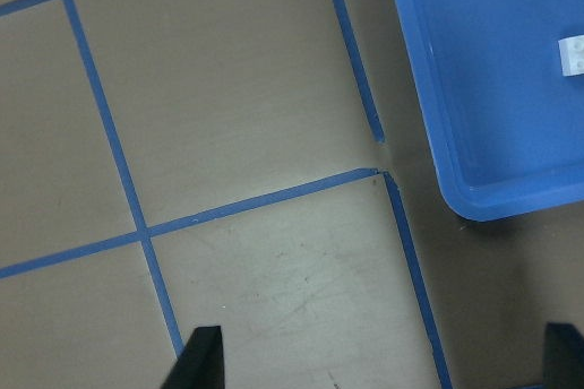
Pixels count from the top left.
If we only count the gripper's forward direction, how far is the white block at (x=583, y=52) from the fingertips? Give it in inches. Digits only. 11.7
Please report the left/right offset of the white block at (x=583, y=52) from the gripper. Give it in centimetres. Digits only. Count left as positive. -19.0
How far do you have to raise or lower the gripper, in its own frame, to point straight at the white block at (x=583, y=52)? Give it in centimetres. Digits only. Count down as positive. -10.3
